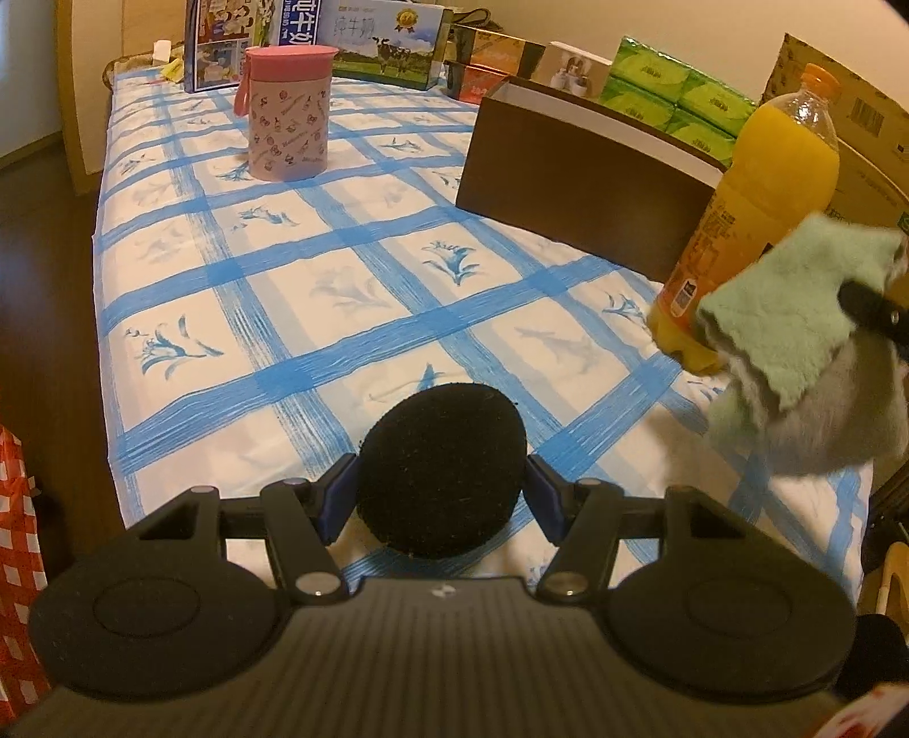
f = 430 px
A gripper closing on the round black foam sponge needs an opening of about 5.6 cm.
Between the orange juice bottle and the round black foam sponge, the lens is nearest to the round black foam sponge.
